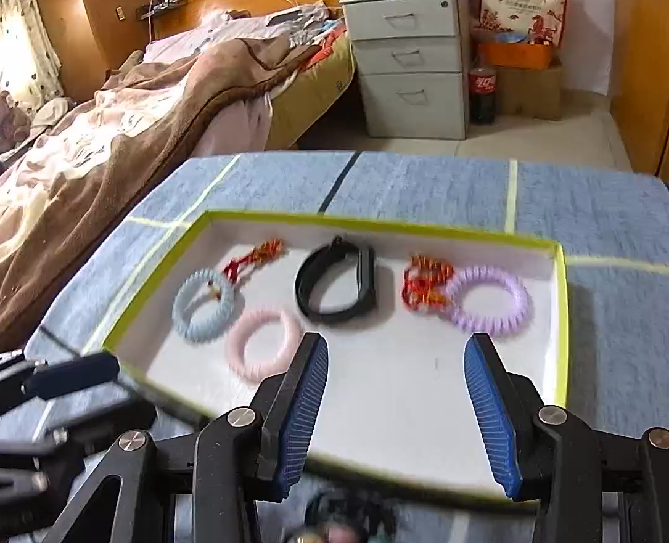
Out of point (402, 233) and point (401, 432), closest to the camera is point (401, 432).
Out of point (347, 125) and point (230, 422), closest to the camera is point (230, 422).
Out of point (431, 249) and point (206, 226), closest to the camera is point (431, 249).
The estimated depth of point (398, 113) from the camera is 51.6 in.
The actual distance between point (431, 249) and point (206, 226) is close to 7.5 in.
As the crow flies, point (402, 233) to point (398, 113) is 48.0 in.
